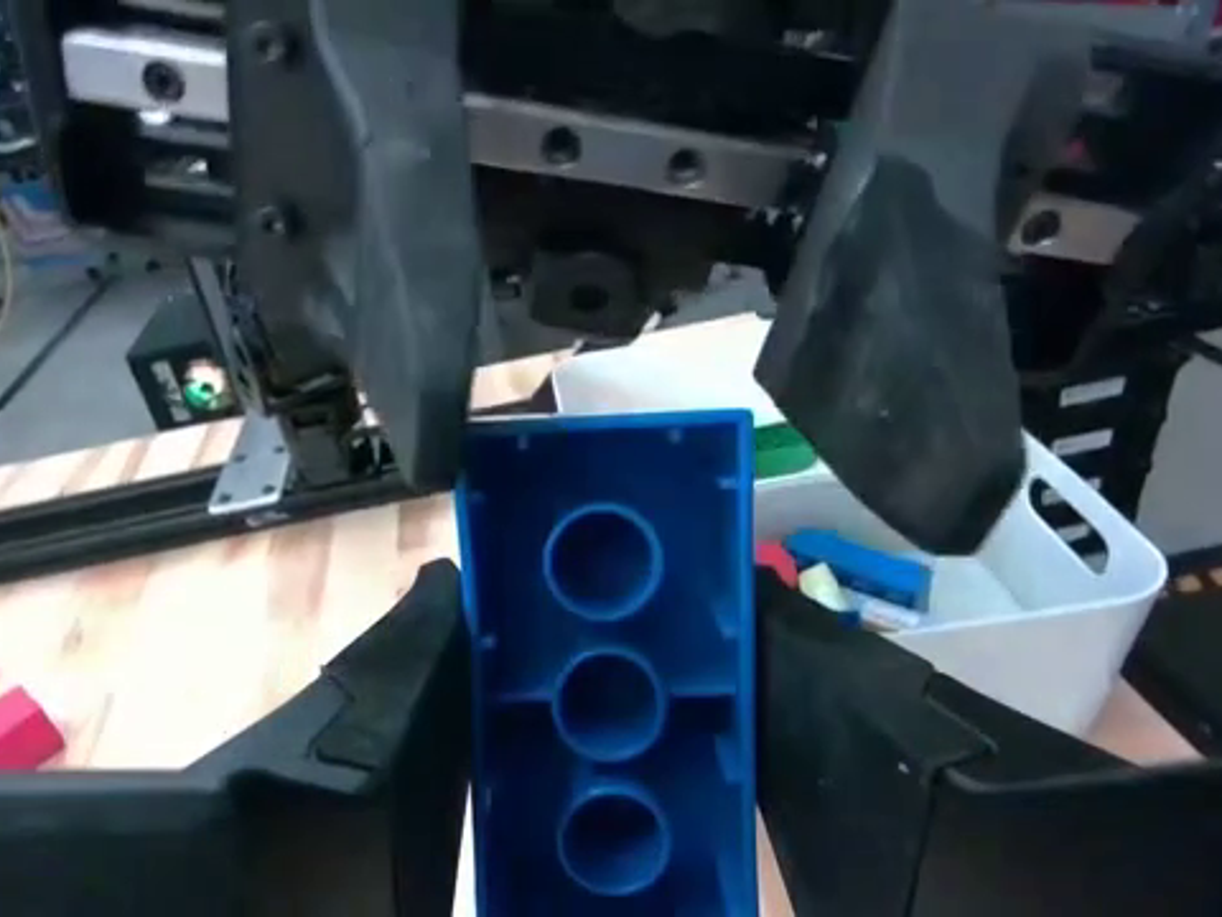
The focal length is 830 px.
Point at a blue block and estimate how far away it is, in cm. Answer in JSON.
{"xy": [877, 574], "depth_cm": 37.6}
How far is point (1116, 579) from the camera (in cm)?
31.1
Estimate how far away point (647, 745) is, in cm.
8.6
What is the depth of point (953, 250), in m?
0.091
